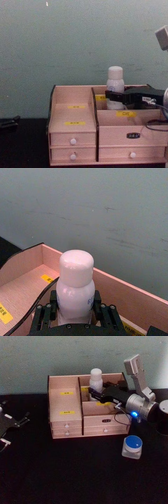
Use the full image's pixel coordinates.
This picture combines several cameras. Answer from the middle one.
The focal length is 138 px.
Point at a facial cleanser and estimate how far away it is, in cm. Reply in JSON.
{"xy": [75, 280], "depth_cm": 12.3}
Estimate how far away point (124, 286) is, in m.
0.208
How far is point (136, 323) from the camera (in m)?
0.218
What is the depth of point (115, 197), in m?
0.253
